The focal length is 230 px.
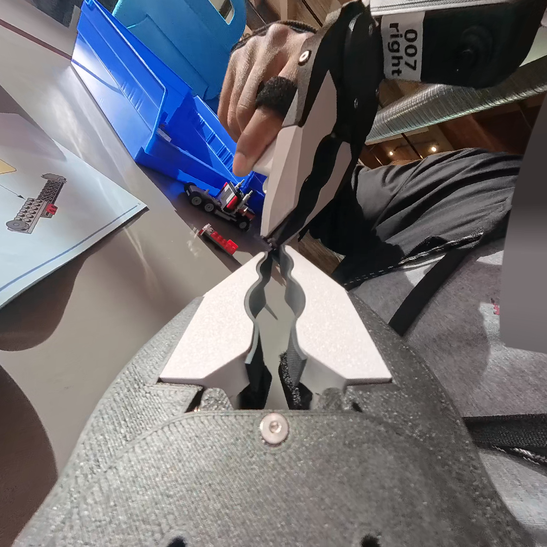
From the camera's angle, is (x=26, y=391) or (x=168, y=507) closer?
(x=168, y=507)

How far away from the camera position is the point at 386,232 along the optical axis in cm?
32.7

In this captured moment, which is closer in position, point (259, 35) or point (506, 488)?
point (506, 488)

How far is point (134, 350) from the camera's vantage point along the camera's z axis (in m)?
0.145

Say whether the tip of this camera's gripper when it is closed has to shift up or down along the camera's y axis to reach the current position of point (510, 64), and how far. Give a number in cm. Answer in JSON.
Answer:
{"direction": "up", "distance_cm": 10.0}

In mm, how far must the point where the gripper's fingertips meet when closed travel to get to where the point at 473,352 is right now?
164

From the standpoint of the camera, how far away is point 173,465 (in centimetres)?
4.5

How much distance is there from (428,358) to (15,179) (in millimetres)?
339

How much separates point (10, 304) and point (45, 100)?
287 millimetres

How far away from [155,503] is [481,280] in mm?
255

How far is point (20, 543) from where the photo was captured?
0.129 ft

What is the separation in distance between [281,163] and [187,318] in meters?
0.102

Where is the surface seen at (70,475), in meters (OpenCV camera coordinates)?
(-0.042, 0.041, 0.047)

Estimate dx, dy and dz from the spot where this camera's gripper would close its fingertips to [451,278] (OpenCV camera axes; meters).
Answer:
(0.167, 0.021, 0.063)

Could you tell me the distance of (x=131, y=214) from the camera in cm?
23.3

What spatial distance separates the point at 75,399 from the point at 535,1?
0.287m

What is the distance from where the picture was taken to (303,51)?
132mm

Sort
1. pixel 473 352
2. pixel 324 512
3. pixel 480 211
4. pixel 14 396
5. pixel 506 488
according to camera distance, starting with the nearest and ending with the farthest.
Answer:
1. pixel 324 512
2. pixel 14 396
3. pixel 506 488
4. pixel 473 352
5. pixel 480 211

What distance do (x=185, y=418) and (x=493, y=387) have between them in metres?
0.193

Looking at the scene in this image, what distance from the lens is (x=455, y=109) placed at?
2321mm

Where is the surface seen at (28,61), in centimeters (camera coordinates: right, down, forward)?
(-31.4, -27.2, 29.4)

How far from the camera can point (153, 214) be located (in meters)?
0.263

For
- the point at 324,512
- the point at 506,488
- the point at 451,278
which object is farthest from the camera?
the point at 451,278

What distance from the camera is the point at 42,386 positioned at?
0.105 m

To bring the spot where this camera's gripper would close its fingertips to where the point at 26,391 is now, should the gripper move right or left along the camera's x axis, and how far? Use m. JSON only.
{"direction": "left", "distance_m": 0.108}

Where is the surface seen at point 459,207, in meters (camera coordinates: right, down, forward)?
(0.216, -0.077, 0.266)
